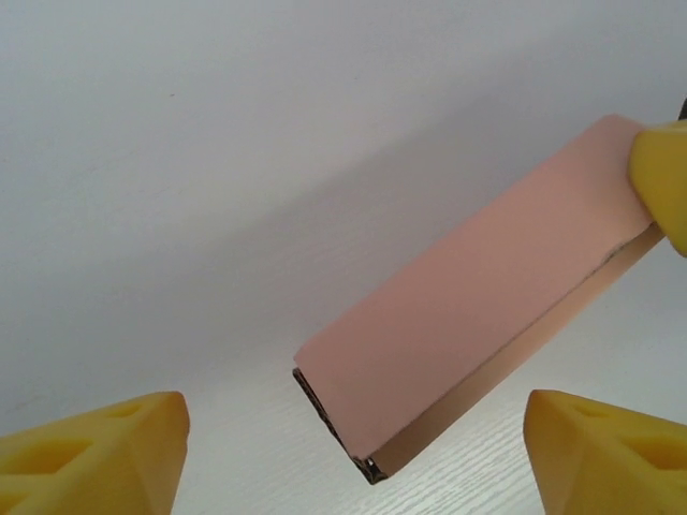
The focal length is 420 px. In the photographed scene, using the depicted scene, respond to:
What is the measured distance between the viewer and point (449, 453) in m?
0.213

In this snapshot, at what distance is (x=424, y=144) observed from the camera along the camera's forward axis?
0.260 meters

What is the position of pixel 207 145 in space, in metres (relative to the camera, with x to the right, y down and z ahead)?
(-0.077, -0.065, 0.245)

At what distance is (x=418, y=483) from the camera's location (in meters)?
0.208

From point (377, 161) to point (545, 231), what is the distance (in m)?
0.147

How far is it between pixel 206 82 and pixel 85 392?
185 millimetres

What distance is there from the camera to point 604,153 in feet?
0.396

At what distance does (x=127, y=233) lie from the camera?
0.229m

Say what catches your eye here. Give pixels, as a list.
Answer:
- paper box (483,290)

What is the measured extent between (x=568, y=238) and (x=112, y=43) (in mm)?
272

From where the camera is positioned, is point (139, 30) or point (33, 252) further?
point (139, 30)

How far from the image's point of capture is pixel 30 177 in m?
0.230

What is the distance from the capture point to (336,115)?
0.258 m

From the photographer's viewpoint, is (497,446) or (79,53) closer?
(497,446)

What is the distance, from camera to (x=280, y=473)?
20.4cm

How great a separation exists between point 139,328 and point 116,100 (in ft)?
0.442

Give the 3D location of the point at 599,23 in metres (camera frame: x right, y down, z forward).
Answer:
(0.182, -0.164, 0.292)
